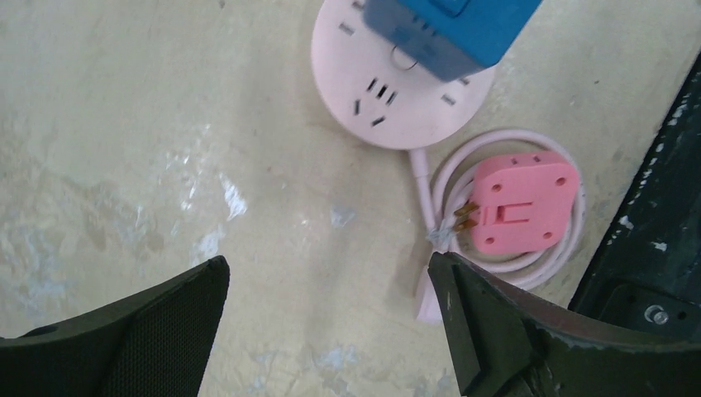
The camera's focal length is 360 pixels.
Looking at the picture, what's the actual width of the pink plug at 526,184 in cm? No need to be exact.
about 6 cm
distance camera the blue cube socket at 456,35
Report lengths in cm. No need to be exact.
about 13 cm
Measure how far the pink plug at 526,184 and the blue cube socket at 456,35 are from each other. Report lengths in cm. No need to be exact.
about 10 cm
